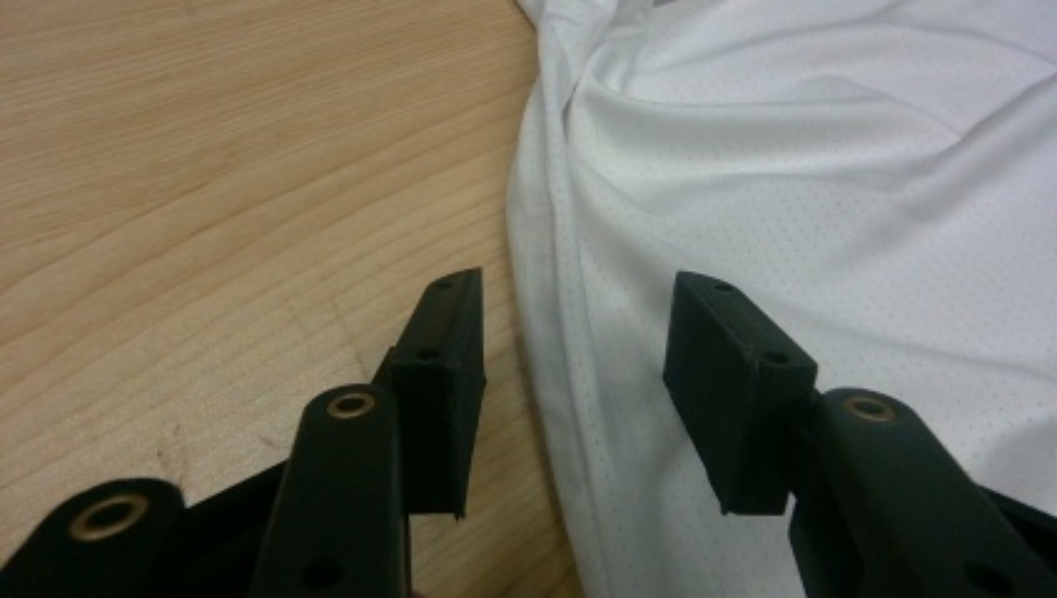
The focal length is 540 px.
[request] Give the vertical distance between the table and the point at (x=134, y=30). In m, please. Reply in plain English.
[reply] The point at (x=134, y=30) is 0.000 m above the table.
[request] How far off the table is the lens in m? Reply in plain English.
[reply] The camera is 0.104 m above the table.
